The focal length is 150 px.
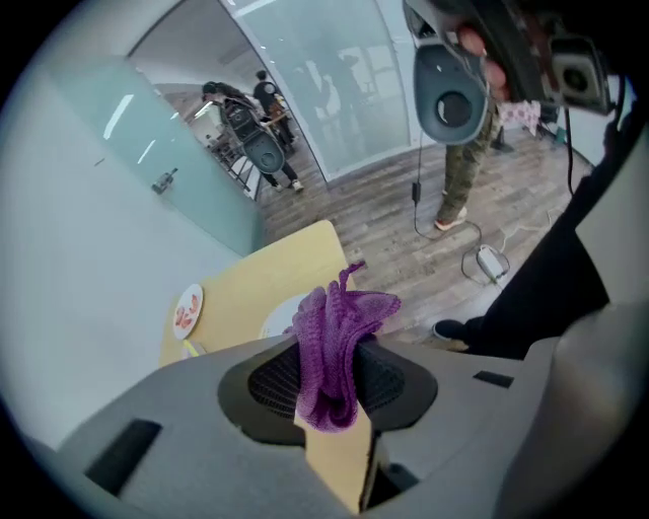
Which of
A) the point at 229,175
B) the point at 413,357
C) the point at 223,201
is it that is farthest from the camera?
the point at 229,175

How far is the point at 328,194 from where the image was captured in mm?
1610

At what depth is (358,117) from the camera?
1203 mm

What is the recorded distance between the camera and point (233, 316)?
26.0 cm

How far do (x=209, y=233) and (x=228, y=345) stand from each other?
101.0 centimetres

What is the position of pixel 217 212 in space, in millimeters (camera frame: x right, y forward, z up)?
(-875, 1066, 367)

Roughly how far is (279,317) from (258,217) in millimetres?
1740

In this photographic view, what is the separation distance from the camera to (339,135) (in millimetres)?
1338

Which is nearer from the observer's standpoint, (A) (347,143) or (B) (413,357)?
(B) (413,357)

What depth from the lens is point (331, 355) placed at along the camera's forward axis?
3.45 inches

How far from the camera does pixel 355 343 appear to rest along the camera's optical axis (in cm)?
8.8

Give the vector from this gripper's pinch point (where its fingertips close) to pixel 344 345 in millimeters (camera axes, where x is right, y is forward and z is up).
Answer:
(4, -22, -2)

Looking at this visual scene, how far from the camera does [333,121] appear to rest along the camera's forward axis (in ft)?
3.988

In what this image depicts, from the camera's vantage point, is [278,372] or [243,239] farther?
[243,239]

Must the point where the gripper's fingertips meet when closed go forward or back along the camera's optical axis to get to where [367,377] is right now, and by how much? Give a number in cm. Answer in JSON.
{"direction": "back", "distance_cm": 3.2}

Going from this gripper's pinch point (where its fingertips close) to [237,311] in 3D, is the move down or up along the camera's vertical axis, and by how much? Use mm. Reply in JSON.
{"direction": "down", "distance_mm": 51}

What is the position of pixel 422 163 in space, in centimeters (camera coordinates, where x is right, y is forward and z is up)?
(105.8, 134.9, 102.5)

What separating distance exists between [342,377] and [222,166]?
189.8 centimetres

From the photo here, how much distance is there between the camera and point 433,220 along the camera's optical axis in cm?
101.0

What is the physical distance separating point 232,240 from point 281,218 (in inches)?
27.12

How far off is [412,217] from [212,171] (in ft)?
5.850

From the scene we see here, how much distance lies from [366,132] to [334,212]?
98.0 centimetres

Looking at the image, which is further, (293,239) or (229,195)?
(229,195)

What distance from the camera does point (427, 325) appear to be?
2.364ft

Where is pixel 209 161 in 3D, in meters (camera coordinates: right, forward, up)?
(-1.078, 1.081, 0.894)

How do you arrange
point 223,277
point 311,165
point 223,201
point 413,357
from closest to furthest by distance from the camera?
point 413,357
point 223,277
point 223,201
point 311,165

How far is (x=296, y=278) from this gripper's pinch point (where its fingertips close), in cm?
15.6
